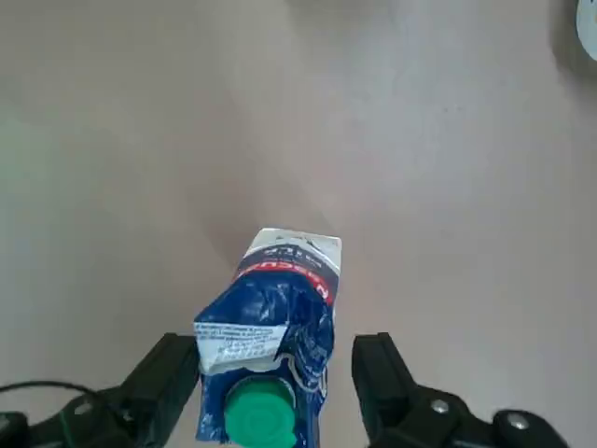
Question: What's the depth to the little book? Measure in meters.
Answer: not found

Question: Looking at this photo, what's the depth of point x=564, y=404? Measure in meters.
Answer: 0.349

Question: From the camera's point of view, how much farther is point x=48, y=224 than the green cap @ x=261, y=413? Measure in meters.
Answer: 0.199

Question: Report the depth value at point x=419, y=131. Measure in meters.
Answer: 0.317

